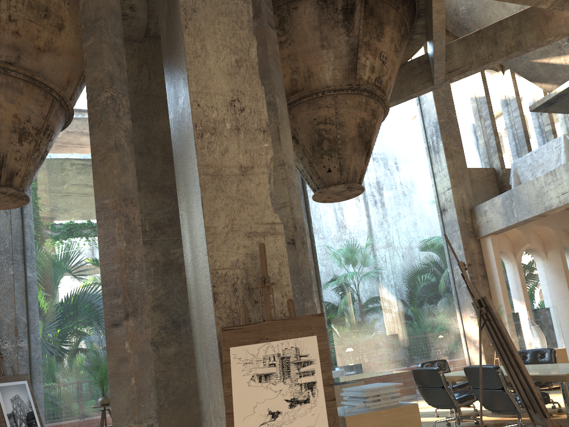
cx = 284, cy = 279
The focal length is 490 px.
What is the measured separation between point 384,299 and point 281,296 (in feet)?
155

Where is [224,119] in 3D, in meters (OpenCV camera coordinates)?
(-0.48, -1.26, 3.86)

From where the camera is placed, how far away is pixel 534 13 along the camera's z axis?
7.94 meters

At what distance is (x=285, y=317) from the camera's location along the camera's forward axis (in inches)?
146

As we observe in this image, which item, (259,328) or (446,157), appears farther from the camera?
(446,157)

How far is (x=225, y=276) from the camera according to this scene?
11.9 feet

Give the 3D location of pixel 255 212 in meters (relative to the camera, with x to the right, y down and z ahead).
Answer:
(-0.22, -0.52, 3.79)

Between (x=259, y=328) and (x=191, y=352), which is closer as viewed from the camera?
(x=259, y=328)

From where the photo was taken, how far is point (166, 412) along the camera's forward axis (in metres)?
6.95

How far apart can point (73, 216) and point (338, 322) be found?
2688 centimetres

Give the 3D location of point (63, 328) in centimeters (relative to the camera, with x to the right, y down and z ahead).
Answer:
(-1721, 384, 3805)

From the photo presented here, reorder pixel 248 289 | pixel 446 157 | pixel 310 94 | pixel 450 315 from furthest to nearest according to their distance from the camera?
pixel 450 315
pixel 446 157
pixel 310 94
pixel 248 289

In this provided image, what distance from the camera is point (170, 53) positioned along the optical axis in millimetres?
4482

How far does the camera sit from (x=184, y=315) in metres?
7.19

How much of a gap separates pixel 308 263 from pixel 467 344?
6.86 meters

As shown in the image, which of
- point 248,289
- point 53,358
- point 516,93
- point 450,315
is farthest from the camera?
point 450,315

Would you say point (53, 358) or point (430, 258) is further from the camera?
point (430, 258)

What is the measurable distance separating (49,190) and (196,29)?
43.5 m

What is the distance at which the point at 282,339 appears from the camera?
10.4 feet

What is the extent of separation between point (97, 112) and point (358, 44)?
376 cm

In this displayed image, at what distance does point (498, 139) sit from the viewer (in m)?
11.8

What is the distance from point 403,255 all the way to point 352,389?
28371mm

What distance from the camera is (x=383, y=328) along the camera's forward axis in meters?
51.5
